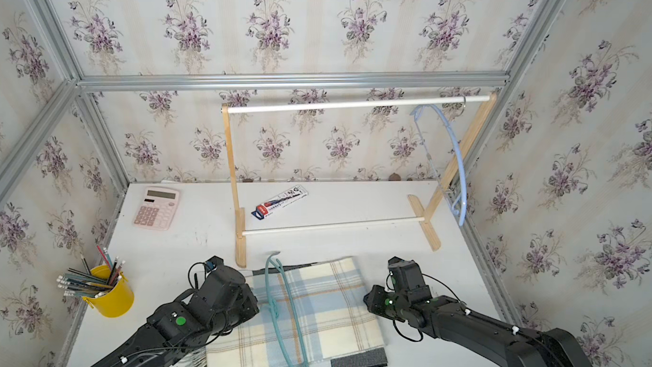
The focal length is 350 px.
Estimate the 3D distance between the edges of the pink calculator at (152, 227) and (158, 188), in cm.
14.3
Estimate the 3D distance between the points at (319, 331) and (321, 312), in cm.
5.1
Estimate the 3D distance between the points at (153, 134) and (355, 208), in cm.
70.2
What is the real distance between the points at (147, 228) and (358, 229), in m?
0.670
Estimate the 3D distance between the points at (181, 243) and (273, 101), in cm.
51.6
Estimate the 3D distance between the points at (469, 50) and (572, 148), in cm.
35.6
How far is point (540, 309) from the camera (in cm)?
90.8
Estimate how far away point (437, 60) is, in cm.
95.8
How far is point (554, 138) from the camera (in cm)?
85.3
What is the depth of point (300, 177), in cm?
126.1
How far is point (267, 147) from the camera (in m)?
1.175
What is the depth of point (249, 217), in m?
1.138
